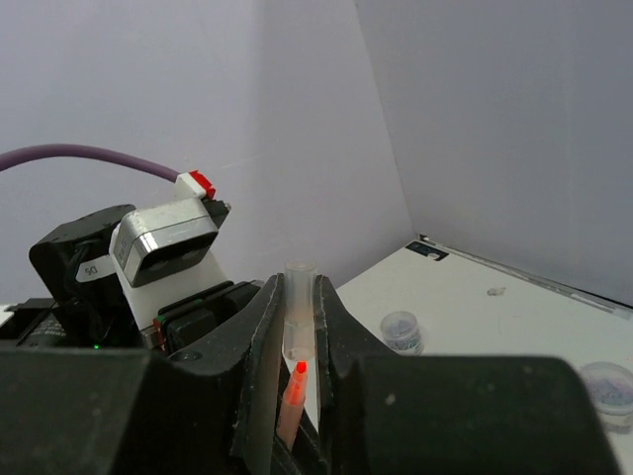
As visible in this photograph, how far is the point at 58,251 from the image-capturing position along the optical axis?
0.801ft

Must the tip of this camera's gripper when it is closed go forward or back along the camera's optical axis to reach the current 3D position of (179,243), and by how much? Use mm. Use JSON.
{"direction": "forward", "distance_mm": 35}

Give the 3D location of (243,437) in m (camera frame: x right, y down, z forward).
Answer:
(-0.012, 0.032, 0.064)

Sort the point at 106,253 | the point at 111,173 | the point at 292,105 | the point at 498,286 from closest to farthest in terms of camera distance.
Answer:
the point at 106,253 < the point at 111,173 < the point at 498,286 < the point at 292,105

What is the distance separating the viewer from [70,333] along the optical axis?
26.4 centimetres

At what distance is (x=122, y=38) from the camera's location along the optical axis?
1.929ft

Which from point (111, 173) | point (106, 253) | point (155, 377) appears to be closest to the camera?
point (155, 377)

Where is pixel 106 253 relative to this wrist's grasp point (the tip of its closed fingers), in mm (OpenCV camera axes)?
(-127, -10, 95)

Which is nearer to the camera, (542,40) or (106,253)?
(106,253)

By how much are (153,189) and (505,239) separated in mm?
642

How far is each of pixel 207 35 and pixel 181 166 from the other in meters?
0.22

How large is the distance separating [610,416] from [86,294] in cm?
51.2

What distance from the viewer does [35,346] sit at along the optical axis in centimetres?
26.5

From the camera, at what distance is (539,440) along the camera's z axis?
3.0 cm

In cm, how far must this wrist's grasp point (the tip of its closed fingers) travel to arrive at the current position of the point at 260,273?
66.0

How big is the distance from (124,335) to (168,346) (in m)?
0.09

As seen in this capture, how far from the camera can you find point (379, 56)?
763 millimetres

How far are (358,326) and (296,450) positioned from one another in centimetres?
14.4

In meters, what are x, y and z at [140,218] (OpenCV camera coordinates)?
(-0.081, -0.012, 0.178)

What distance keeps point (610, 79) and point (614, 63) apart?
1.8 cm

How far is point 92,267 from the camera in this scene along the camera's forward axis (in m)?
0.24

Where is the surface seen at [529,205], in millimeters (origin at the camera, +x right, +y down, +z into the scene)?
(354, -63, 640)

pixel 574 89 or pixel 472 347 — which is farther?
pixel 472 347

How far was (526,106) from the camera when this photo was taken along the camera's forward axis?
1.842 ft

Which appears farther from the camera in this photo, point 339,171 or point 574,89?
point 339,171

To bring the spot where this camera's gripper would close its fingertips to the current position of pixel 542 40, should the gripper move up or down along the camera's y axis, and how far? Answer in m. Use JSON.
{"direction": "up", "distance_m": 0.282}

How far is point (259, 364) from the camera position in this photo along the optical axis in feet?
0.25
